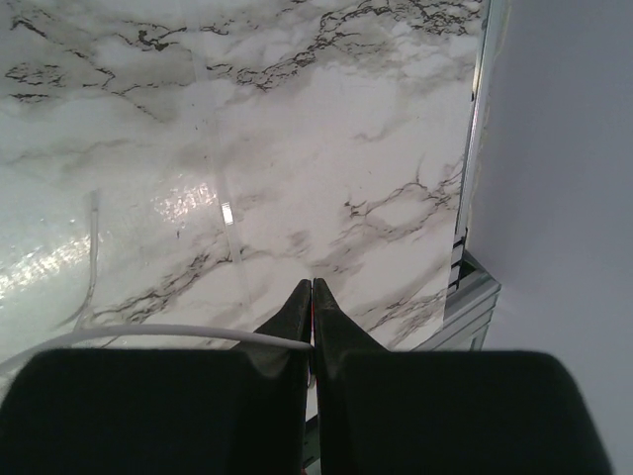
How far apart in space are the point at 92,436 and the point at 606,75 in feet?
1.031

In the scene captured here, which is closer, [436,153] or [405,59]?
[405,59]

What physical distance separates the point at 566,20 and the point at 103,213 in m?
0.291

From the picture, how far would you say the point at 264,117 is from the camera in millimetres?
165

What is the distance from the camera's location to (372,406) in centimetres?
3.0

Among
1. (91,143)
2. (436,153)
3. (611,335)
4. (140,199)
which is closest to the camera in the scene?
(91,143)

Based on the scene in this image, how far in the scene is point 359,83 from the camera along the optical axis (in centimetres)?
18.1

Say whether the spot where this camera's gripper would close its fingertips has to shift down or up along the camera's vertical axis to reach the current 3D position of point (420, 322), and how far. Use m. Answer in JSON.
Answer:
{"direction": "down", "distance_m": 0.057}

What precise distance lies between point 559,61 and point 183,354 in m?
0.316

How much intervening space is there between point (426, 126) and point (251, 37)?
4.56 inches

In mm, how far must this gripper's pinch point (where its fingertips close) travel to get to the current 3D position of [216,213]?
59

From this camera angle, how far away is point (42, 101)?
12.2 cm

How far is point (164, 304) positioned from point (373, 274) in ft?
0.461

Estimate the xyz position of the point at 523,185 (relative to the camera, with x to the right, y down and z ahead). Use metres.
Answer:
(0.179, -0.047, 0.336)

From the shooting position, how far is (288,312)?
0.351ft

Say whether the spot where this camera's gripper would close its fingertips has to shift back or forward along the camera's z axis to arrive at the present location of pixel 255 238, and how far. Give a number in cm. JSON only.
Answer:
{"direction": "forward", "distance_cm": 5.0}

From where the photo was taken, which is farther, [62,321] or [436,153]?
[436,153]

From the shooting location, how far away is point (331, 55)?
166mm

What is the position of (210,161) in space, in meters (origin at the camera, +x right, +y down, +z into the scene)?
(-0.045, -0.033, 0.163)

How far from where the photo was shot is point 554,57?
0.862ft

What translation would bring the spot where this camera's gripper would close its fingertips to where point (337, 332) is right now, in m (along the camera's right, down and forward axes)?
(0.010, 0.004, -0.058)

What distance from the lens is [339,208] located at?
219 millimetres

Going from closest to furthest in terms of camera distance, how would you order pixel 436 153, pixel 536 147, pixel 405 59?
pixel 405 59 < pixel 436 153 < pixel 536 147

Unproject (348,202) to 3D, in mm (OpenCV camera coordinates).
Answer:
(17, -21, 220)

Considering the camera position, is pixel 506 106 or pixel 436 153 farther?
pixel 506 106

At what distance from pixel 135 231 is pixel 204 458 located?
0.152m

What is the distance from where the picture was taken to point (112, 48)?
12.4 centimetres
